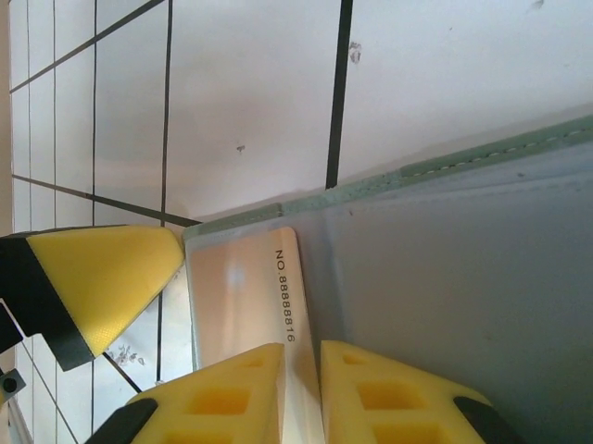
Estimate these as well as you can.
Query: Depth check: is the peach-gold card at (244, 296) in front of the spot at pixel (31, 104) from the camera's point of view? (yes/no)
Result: Yes
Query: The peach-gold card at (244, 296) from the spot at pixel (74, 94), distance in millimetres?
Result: 237
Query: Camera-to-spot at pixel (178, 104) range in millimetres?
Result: 158
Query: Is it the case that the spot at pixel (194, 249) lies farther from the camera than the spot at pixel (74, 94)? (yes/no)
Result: No
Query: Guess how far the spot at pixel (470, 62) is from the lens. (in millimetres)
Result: 75
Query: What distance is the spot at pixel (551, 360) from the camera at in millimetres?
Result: 67
